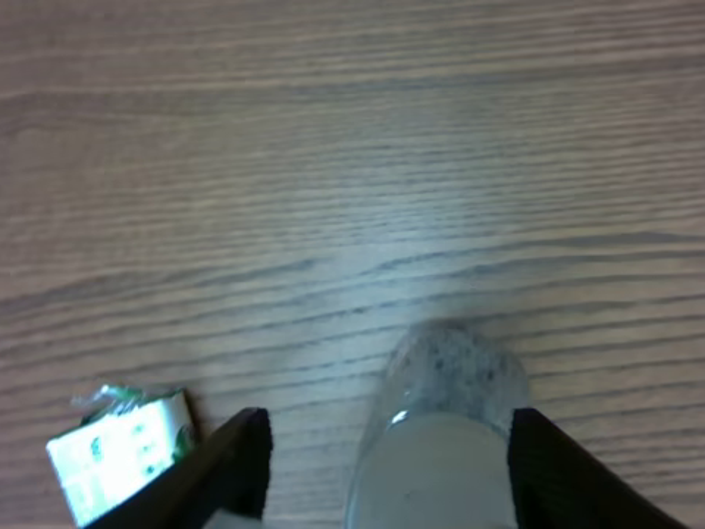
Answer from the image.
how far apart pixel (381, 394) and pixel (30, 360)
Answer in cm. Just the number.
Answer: 17.9
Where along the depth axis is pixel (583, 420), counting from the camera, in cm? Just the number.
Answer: 20.9
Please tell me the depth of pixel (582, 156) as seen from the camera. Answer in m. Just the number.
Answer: 0.221
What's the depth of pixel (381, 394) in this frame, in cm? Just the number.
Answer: 21.7
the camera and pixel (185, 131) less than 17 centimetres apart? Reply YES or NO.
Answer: NO
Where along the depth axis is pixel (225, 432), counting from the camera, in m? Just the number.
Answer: 0.082
